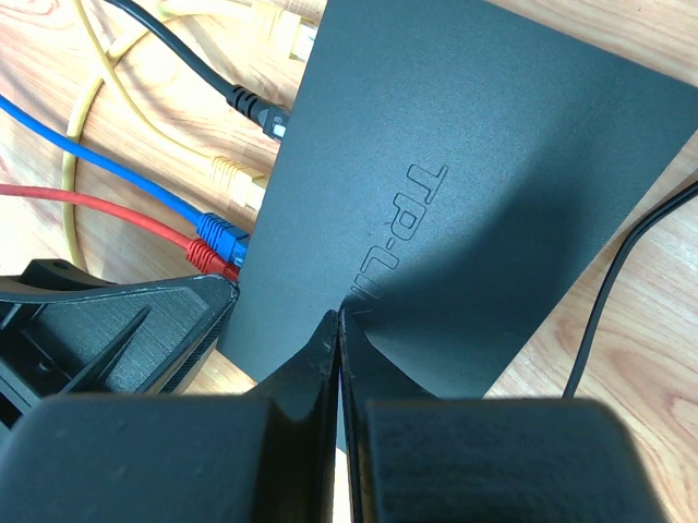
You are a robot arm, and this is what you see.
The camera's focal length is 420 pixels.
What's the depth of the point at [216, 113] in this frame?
0.180 m.
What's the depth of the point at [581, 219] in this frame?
0.105 m.
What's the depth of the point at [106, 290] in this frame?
0.170 m.
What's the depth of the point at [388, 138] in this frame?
0.122 m.
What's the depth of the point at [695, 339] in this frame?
0.123 m.
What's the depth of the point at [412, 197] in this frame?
0.124 m.
